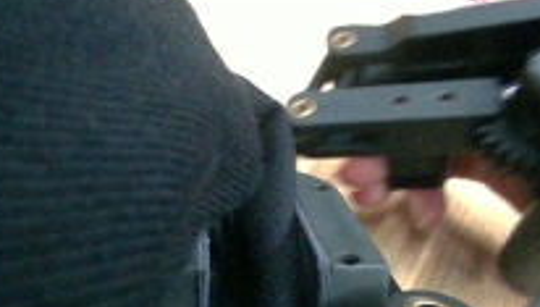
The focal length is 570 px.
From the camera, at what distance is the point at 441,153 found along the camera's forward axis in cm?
14.8

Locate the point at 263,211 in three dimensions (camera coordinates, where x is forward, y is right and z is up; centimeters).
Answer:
(8.9, -0.1, -0.9)

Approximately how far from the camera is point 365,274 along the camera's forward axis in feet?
0.26

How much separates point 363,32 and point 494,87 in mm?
34

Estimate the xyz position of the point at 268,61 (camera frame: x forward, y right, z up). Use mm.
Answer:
(229, -2, 36)

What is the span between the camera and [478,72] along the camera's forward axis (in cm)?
15.0

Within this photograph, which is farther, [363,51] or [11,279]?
[363,51]

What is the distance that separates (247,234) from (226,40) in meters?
0.15

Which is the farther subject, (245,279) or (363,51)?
(363,51)

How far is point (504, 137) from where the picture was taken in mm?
138

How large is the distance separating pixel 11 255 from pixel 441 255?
0.639 feet

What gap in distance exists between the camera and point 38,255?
42 mm

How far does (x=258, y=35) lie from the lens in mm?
236

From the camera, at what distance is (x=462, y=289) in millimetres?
211

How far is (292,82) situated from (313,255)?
0.15 meters

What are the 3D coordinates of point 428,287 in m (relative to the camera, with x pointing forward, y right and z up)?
(0.203, 0.053, -0.046)

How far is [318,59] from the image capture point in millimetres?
247

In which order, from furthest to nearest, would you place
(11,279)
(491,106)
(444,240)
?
(444,240) > (491,106) > (11,279)

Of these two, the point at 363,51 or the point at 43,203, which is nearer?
the point at 43,203

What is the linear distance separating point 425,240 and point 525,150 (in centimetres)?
8.5

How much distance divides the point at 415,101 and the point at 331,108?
19 mm

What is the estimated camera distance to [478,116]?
0.452 feet

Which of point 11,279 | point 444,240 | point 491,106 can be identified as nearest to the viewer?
point 11,279
